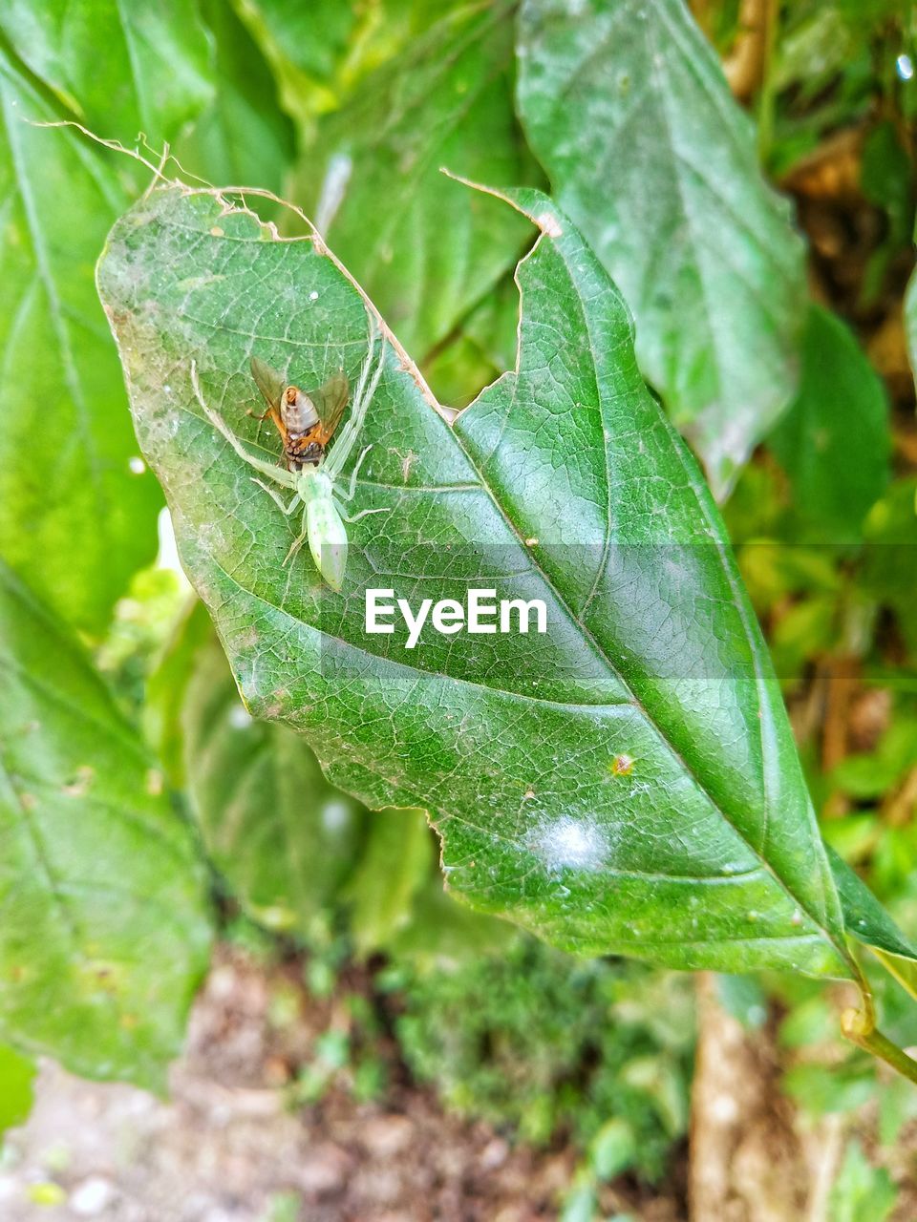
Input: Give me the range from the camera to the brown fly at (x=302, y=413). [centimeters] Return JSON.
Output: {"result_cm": 10.9}
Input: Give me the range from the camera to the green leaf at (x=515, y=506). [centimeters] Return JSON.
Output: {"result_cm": 10.6}
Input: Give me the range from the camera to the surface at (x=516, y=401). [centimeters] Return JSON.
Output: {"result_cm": 10.7}
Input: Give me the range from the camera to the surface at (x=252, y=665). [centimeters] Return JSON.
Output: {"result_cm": 10.5}
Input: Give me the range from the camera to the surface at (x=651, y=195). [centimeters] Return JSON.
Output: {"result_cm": 14.5}
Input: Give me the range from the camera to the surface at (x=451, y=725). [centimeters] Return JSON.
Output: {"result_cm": 10.7}
